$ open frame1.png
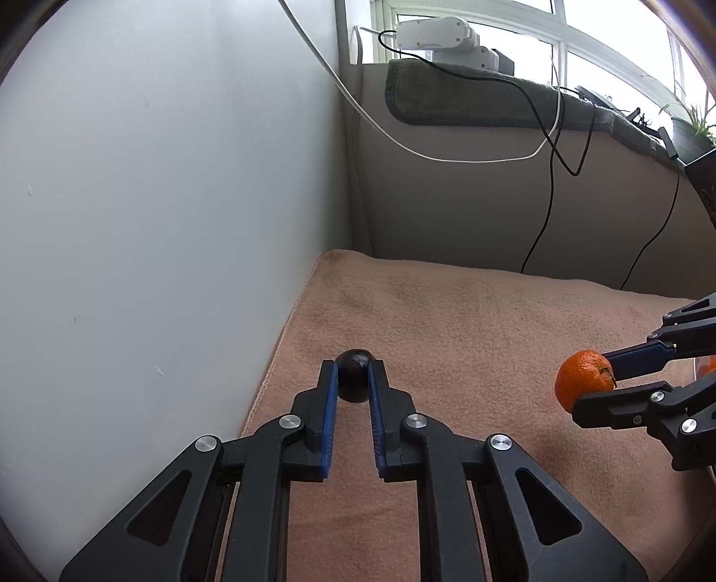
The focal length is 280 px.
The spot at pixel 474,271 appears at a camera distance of 23 centimeters.
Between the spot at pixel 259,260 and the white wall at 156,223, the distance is 8 centimeters.
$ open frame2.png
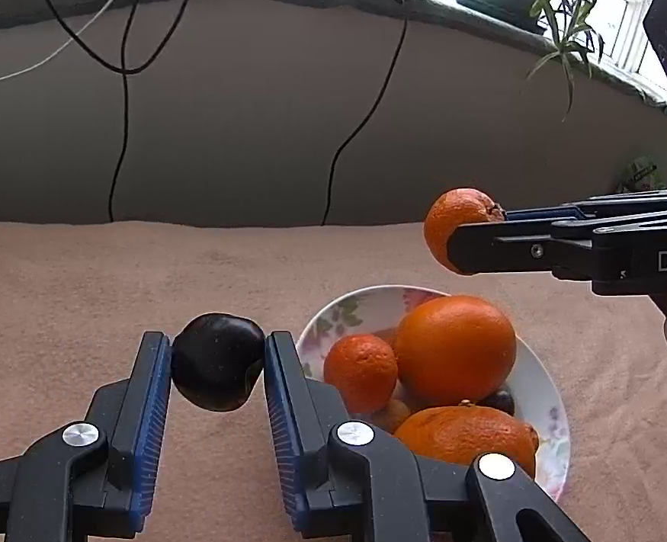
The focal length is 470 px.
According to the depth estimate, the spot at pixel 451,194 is 20 centimeters from the camera.
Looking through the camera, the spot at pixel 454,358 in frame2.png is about 24 centimeters away.
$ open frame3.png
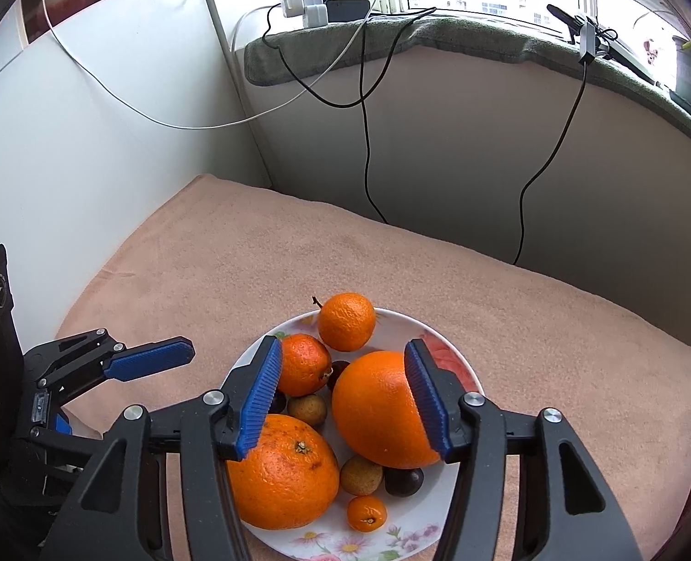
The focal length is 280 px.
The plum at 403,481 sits 13 centimeters from the camera.
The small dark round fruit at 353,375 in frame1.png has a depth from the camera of 12 centimeters.
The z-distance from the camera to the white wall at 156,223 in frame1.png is 7 centimeters.
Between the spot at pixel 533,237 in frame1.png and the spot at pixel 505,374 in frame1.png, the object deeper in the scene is the spot at pixel 533,237 in frame1.png.
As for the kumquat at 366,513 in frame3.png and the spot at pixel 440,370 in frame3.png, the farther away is the kumquat at 366,513 in frame3.png.
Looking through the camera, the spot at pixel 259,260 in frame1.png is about 15 centimeters away.
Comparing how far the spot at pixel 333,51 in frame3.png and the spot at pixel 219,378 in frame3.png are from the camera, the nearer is the spot at pixel 219,378 in frame3.png.
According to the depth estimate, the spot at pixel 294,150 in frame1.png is 17 centimeters from the camera.
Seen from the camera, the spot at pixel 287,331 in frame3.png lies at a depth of 19 centimeters.
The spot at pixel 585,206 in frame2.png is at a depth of 20 centimeters.
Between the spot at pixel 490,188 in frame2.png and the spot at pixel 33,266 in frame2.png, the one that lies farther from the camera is the spot at pixel 490,188 in frame2.png.
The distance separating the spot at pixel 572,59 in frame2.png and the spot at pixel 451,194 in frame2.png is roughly 54 centimeters.
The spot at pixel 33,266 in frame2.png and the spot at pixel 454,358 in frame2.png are 26 centimeters apart.
